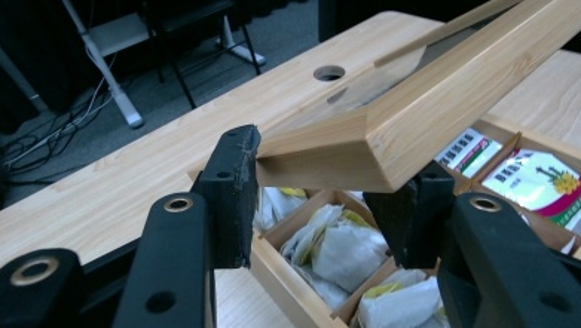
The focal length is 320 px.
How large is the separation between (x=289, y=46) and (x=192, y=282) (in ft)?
7.142

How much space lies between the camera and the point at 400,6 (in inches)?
47.65

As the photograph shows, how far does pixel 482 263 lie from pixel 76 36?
7.251 feet

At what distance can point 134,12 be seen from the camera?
1841 millimetres

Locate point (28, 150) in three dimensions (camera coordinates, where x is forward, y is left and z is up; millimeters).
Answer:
(1597, 1309, 67)

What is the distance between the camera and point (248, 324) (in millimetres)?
251

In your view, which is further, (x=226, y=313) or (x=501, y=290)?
(x=226, y=313)

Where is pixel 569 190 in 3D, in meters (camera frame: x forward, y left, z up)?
(0.225, -0.196, -0.019)

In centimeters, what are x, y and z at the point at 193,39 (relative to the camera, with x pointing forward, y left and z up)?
(219.5, 66.3, 85.7)

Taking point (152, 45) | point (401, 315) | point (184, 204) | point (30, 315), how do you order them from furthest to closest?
point (152, 45)
point (401, 315)
point (184, 204)
point (30, 315)

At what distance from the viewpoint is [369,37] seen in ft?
1.888

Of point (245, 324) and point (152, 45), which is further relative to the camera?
point (152, 45)

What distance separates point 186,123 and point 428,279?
1.224 feet

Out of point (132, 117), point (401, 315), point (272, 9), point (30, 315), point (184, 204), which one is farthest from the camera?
point (272, 9)

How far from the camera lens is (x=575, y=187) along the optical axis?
0.741 ft

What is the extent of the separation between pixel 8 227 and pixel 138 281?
1.384 ft

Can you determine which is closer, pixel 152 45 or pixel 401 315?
pixel 401 315

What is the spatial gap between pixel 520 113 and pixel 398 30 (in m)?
0.279

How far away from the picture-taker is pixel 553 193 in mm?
224

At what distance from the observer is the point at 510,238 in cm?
6.5

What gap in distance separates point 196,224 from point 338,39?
22.79 inches

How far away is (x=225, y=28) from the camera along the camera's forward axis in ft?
6.681

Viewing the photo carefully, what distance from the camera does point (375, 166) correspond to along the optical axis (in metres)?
0.072
